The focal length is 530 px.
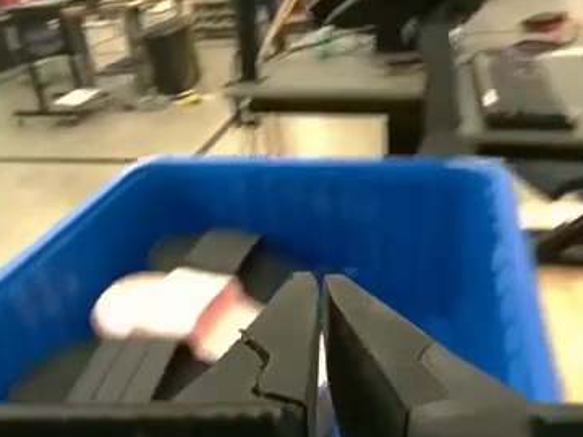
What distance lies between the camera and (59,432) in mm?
35

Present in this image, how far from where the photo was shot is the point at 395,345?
7.3 cm

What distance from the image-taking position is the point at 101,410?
0.035 m

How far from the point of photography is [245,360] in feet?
0.226

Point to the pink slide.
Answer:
(162, 305)

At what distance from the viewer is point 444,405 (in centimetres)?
5.8

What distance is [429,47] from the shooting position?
17.10 inches

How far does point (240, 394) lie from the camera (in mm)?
60

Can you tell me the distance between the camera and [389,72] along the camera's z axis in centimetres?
48.5

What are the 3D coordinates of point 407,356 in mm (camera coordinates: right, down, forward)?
(15, 18, 70)
